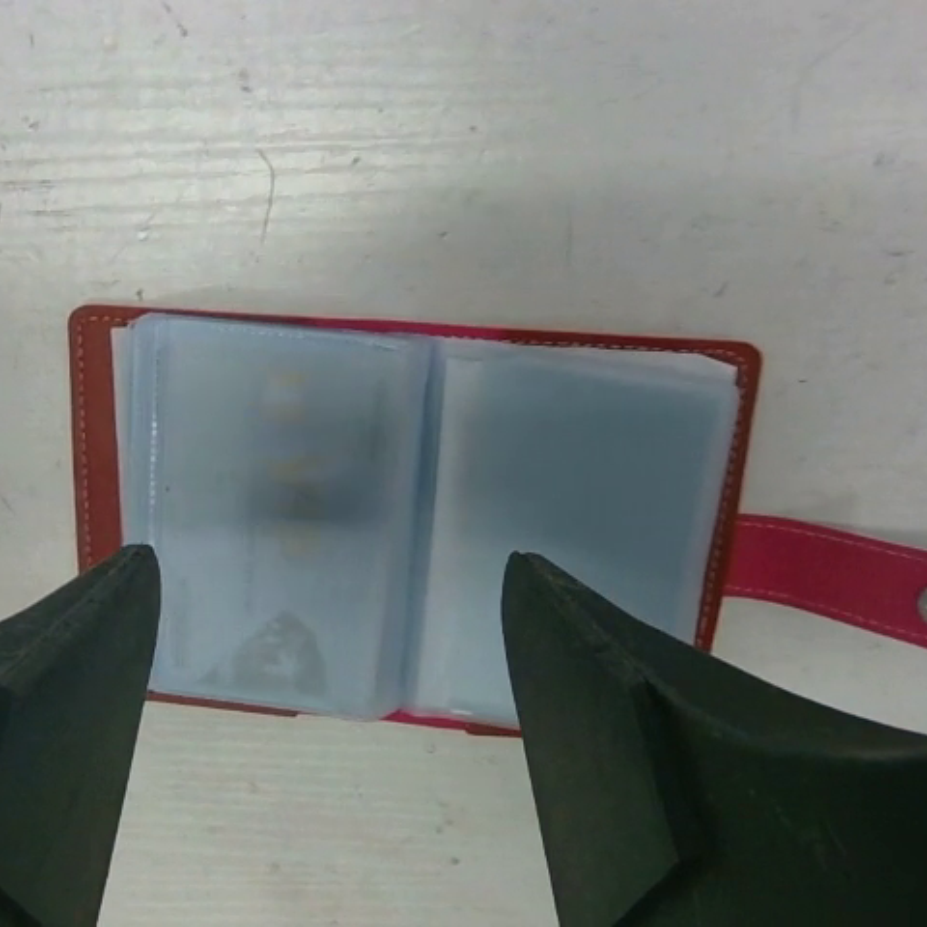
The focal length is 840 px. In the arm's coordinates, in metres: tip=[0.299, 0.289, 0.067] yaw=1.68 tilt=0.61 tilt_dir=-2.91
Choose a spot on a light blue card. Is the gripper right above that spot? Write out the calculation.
Light blue card: pixel (277, 512)
Where the gripper would land: (348, 485)
Offset right in the image ~ -0.016 m
Offset up in the image ~ -0.006 m
Image right, in the arm's axes = (cos(yaw), sin(yaw)) = (cos(1.68), sin(1.68)) = (-0.109, 0.994)
Image up, in the arm's axes = (-sin(yaw), cos(yaw)) = (-0.994, -0.109)
Move = offset right * image right + offset up * image up = -0.016 * (-0.109, 0.994) + (-0.006) * (-0.994, -0.109) = (0.008, -0.015) m
Target = tip + move = (0.299, 0.289) + (0.008, -0.015) = (0.307, 0.274) m
Distance to move = sqrt(0.008**2 + (-0.015)**2) = 0.017 m
Lined up (within 0.02 m)? 0.017 < 0.02, so yes
